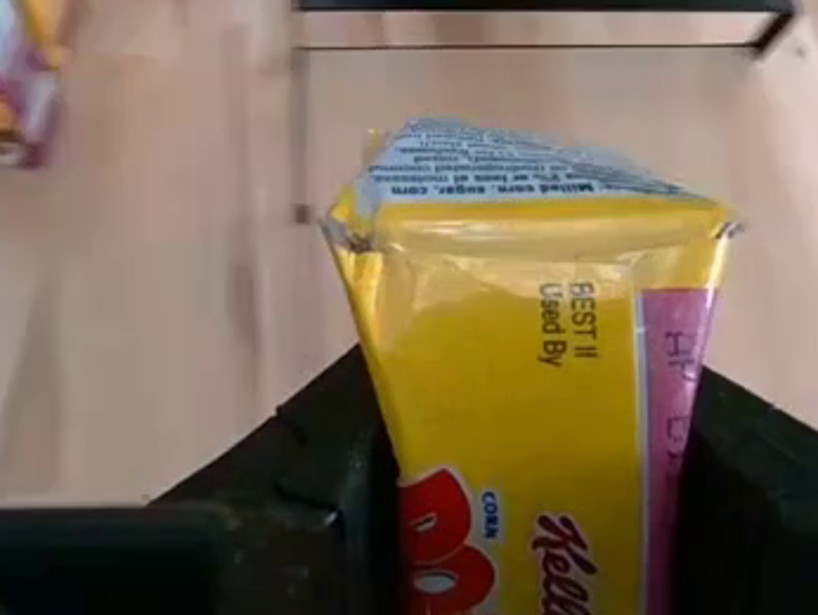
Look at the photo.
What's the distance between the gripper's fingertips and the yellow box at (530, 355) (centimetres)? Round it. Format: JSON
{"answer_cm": 4}
